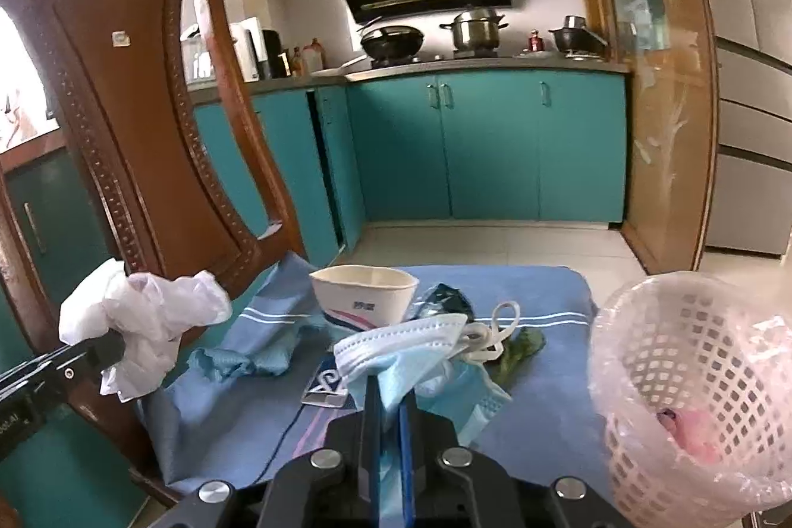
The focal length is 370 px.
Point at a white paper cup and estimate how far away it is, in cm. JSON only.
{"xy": [364, 295], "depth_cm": 31.0}
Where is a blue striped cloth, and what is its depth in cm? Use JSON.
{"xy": [546, 313], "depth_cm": 37.6}
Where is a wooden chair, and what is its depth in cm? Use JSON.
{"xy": [118, 105], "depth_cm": 26.3}
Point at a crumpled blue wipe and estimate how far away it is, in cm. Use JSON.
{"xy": [235, 363], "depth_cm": 36.6}
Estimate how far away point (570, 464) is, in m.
0.222
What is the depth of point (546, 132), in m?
1.383
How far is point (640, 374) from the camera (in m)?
0.366
